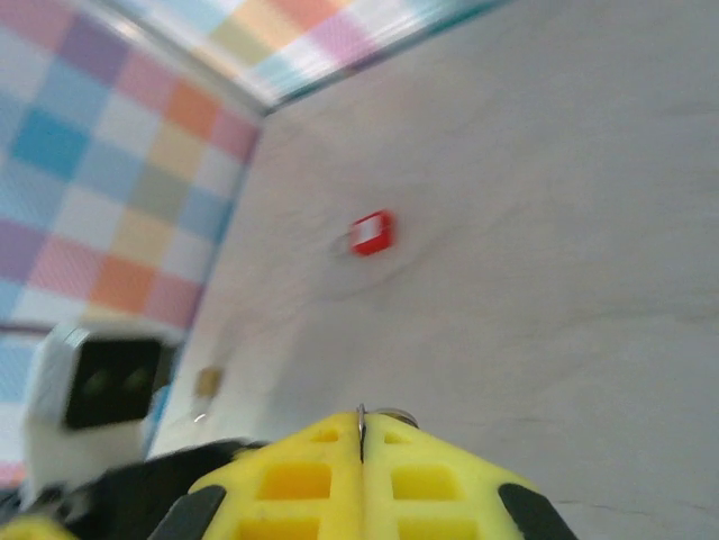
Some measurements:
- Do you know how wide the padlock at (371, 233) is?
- 5.4 centimeters.
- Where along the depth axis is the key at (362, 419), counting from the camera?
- 8.7 centimeters.
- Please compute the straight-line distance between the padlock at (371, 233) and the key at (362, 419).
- 40.4 centimeters.
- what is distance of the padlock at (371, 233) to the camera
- 48.4 centimeters.
